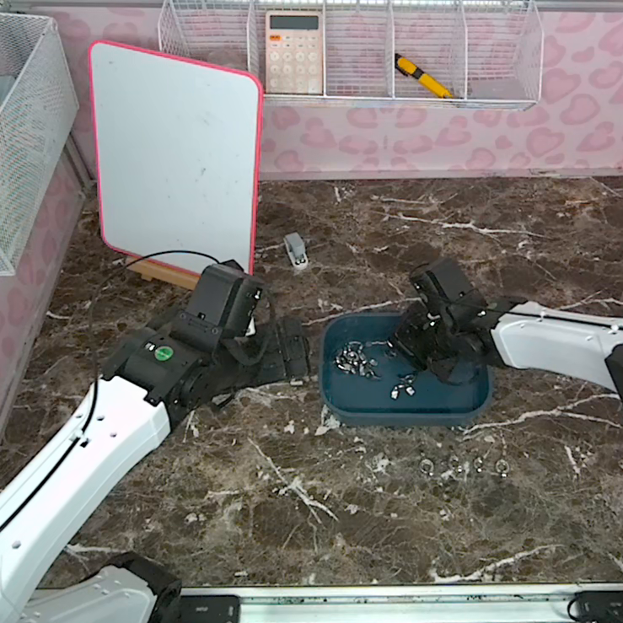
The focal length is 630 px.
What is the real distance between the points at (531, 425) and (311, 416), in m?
0.320
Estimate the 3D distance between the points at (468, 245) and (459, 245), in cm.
1.7
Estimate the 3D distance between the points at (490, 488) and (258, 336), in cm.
40.1
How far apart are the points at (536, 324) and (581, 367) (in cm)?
7.0
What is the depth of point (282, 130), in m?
1.192
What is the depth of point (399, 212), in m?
1.179
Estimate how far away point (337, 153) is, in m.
1.238
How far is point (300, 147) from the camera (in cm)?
122.6
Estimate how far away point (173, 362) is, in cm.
53.9
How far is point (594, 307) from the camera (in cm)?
103.8
